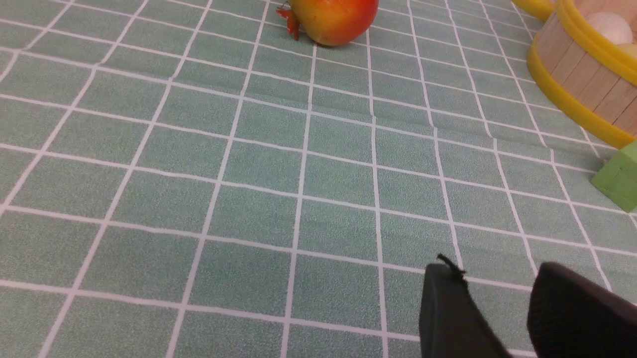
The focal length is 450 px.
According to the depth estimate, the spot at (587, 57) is 38.1 centimetres from the camera.
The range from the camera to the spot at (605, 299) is 9.9 centimetres.
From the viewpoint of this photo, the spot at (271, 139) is 30.0 centimetres away.
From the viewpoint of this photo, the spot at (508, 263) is 27.4 centimetres away.
